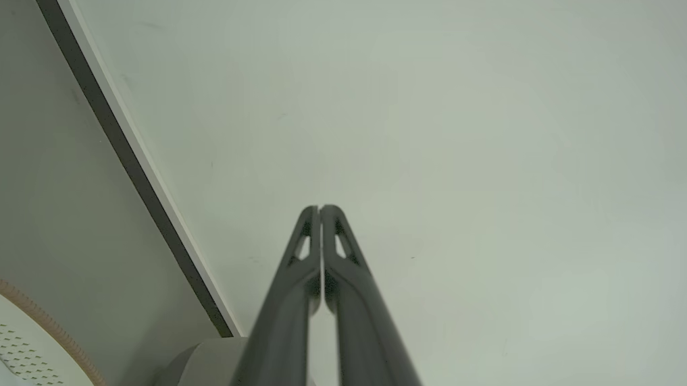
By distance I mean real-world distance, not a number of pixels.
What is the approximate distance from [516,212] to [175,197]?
0.758m

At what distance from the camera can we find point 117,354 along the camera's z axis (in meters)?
0.585

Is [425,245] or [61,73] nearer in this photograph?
[61,73]

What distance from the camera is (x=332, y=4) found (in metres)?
0.529

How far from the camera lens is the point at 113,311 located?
59.0 cm

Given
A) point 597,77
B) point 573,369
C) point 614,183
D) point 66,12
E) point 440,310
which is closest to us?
point 66,12

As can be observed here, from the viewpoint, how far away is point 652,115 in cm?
63.7

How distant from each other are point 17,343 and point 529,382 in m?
1.287

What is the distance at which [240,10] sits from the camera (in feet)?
1.726

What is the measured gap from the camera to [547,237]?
0.778m

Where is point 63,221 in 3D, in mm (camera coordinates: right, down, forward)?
(-484, 49, 513)

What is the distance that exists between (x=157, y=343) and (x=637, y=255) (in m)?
1.135

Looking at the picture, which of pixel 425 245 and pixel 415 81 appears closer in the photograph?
pixel 415 81

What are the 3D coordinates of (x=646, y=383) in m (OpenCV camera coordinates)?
(0.985, 0.621, 1.089)

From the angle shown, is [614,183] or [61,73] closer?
[61,73]

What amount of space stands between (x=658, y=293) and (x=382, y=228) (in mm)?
759

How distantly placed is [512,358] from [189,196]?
102.2 cm

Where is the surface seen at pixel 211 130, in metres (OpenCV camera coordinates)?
(-0.263, -0.125, 0.632)

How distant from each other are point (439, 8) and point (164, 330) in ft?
2.840

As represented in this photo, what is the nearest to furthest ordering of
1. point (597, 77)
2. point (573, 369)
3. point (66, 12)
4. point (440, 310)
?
point (66, 12) → point (597, 77) → point (440, 310) → point (573, 369)

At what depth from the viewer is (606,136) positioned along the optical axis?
658 mm

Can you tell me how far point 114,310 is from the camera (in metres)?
0.593

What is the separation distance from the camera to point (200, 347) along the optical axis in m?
0.711
